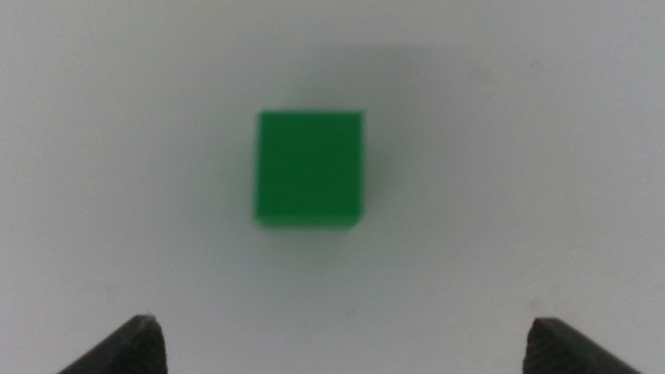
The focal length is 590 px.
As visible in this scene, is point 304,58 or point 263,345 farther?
point 304,58

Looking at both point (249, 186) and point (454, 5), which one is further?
point (454, 5)

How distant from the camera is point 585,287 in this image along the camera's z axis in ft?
1.06

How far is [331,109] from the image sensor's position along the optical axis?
0.33 m

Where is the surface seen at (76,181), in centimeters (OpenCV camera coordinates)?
(-13.8, -0.3, 31.3)

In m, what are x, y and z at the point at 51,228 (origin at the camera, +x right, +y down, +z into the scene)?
(-0.149, 0.022, 0.308)

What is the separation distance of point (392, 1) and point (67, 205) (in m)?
0.21

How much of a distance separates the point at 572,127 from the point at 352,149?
13.9 cm

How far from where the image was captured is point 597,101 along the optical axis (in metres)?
0.34

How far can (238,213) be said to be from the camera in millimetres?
317

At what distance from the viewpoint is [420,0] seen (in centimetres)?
34.7

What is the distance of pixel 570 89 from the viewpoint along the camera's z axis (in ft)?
1.13

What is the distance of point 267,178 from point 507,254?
0.14 m

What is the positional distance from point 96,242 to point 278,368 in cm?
11.7

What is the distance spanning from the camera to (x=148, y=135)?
12.64 inches

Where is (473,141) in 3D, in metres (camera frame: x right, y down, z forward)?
(0.078, -0.025, 0.335)

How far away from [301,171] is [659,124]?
211mm

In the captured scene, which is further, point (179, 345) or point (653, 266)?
point (653, 266)

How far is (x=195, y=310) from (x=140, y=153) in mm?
90

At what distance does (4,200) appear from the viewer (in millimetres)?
309

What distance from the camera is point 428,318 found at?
315 mm
